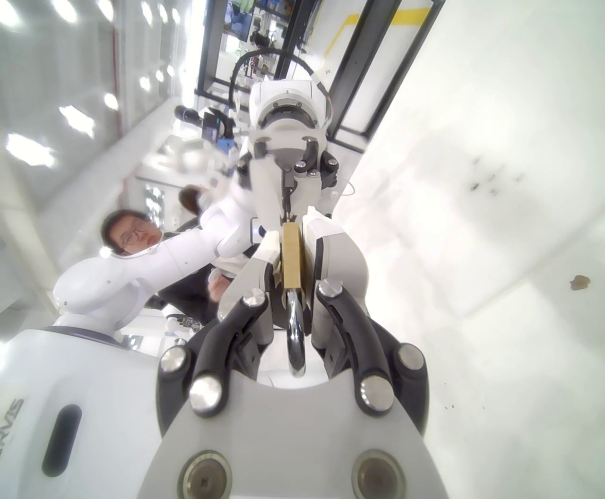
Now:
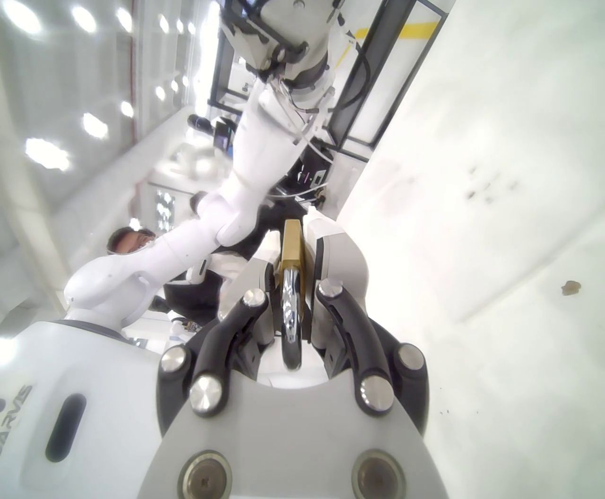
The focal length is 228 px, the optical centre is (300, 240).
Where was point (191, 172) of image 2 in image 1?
[179, 165]
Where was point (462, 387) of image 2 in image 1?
[467, 382]
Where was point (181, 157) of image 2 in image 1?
[169, 150]
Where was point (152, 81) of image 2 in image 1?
[136, 72]
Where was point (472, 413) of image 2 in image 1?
[477, 407]
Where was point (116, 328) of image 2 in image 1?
[111, 332]
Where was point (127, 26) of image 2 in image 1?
[109, 15]
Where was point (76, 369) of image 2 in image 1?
[70, 379]
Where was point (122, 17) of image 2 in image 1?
[103, 6]
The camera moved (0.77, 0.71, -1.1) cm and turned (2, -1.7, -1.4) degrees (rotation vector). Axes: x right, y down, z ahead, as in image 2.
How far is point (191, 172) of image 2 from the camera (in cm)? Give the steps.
In image 1: (179, 165)
Lens distortion: small
With the camera's turn undone = (179, 165) rotated by (-2, 1.7, 1.4) degrees = (191, 172)
Shift in x = 191 - 191 = 0 px, too small to triangulate
Estimated depth ~ 441.9 cm
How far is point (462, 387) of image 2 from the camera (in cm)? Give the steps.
In image 1: (467, 382)
Lens distortion: too large to triangulate
Estimated depth ~ 23.3 cm
